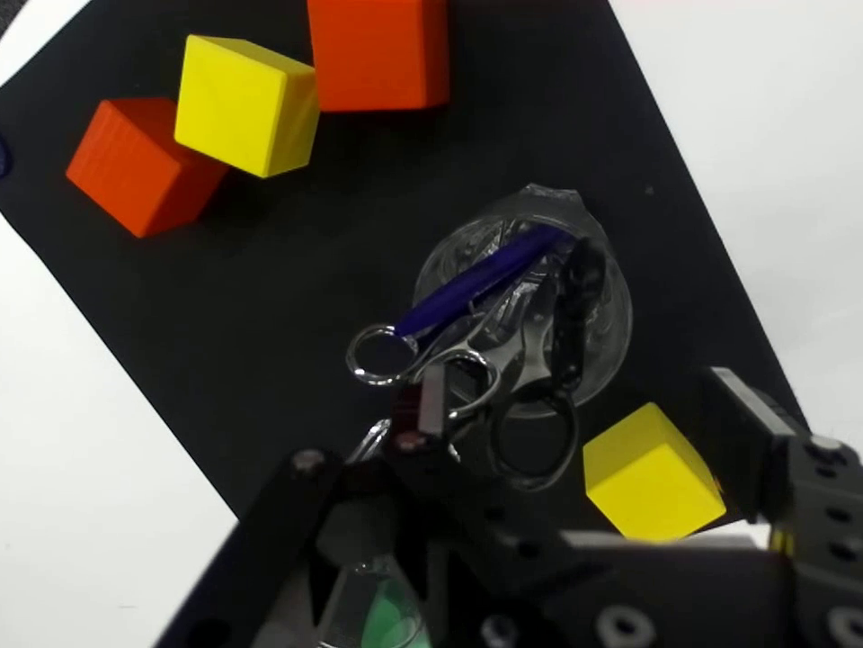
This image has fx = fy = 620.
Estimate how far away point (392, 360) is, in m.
0.372
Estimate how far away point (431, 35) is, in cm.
27.1
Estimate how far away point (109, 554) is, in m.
0.499
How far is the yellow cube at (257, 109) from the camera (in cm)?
28.5
